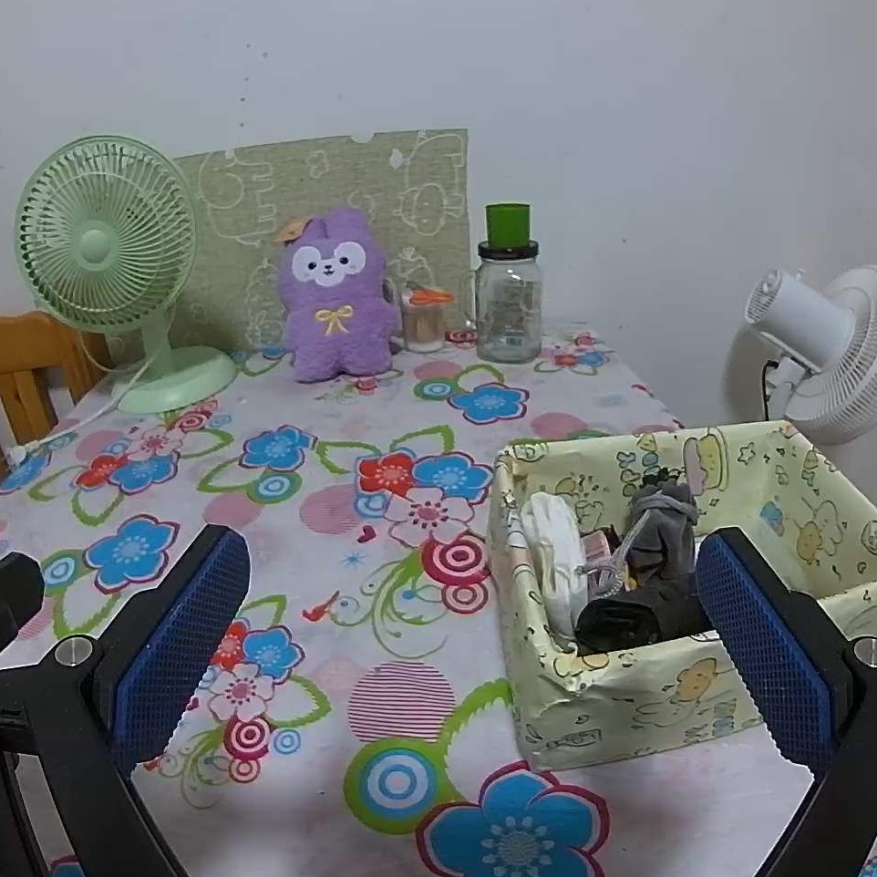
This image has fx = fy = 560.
Quick check: width of the purple plush toy? Tell me briefly.
=> 129 millimeters
Which is further into the scene, the white floor fan or the yellow cartoon-print fabric box? Tell me briefly.
=> Looks like the white floor fan.
What's the z-distance of the white roll from the camera? Answer in a sentence.
=> It's roughly 233 millimeters from the lens.
Say how far the white floor fan @ (840, 351) is from the white roll @ (558, 560). Answer in a sentence.
=> They're about 682 millimeters apart.
